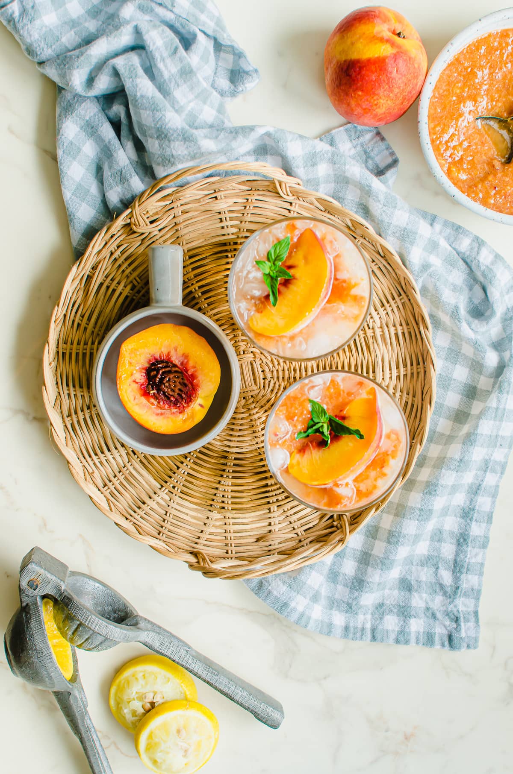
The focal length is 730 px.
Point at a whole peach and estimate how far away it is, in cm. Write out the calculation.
Pixel: (373, 65)
Endpoints: (367, 124), (380, 7)
Apparent size = √((380 − 367)² + (124 − 7)²) = 118 px
Physical size ≈ 7.7 cm
Depth = focal length × physical size ÷ apparent size = 730 × 7.7 ÷ 118 = 47.6 cm
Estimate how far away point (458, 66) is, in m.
0.49
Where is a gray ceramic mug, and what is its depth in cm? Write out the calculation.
Pixel: (160, 316)
Endpoints: (163, 455), (167, 244)
Apparent size = √((167 − 163)² + (455 − 244)²) = 211 px
Physical size ≈ 13.2 cm
Depth = focal length × physical size ÷ apparent size = 730 × 13.2 ÷ 211 = 45.7 cm
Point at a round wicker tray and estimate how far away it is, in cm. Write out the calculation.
Pixel: (231, 467)
Endpoints: (210, 575), (235, 163)
Apparent size = √((235 − 210)² + (575 − 163)²) = 413 px
Physical size ≈ 27.8 cm
Depth = focal length × physical size ÷ apparent size = 730 × 27.8 ÷ 413 = 49.1 cm
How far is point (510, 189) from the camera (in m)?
0.49
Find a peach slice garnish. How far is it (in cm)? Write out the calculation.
Pixel: (297, 288)
Endpoints: (271, 335), (322, 244)
Apparent size = √((322 − 271)² + (335 − 244)²) = 104 px
Physical size ≈ 6.3 cm
Depth = focal length × physical size ÷ apparent size = 730 × 6.3 ÷ 104 = 44.2 cm
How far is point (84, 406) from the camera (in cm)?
48.8
